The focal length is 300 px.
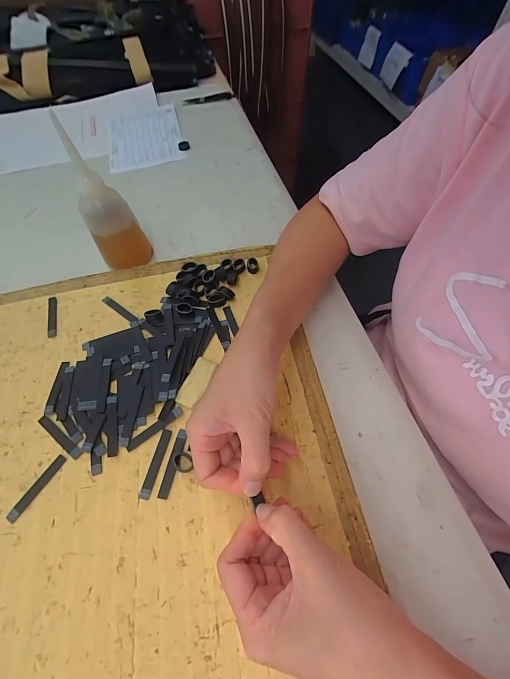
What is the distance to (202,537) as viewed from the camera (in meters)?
0.251

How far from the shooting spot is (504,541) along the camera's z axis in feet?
1.082

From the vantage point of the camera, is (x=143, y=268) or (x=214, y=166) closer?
(x=143, y=268)

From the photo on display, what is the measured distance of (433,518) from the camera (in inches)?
10.21

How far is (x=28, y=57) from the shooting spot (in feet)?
2.107

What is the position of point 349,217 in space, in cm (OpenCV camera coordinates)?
(9.8, -12.7, 31.6)

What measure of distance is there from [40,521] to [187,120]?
710mm

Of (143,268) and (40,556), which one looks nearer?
(40,556)

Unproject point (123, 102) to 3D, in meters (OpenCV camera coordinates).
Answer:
(-0.291, -0.524, 0.671)

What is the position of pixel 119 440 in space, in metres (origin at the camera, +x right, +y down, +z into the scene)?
(-0.130, 0.097, 0.291)

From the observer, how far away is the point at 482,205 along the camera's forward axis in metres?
0.221

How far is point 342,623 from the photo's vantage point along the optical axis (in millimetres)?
157

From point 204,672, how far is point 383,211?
396 mm

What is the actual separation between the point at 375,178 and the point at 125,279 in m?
0.315

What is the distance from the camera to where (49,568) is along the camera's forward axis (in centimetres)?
24.4

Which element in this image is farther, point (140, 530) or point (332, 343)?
point (332, 343)

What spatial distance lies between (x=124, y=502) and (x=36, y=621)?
94 millimetres

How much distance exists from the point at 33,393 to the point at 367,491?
0.346 m

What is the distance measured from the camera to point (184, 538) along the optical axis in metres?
0.251

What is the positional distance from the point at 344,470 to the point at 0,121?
948 mm

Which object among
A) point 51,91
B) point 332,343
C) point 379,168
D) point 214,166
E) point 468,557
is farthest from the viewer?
point 51,91

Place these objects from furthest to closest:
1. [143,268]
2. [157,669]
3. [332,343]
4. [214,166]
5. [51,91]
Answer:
[51,91] → [214,166] → [143,268] → [332,343] → [157,669]

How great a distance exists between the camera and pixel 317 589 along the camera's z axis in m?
0.167
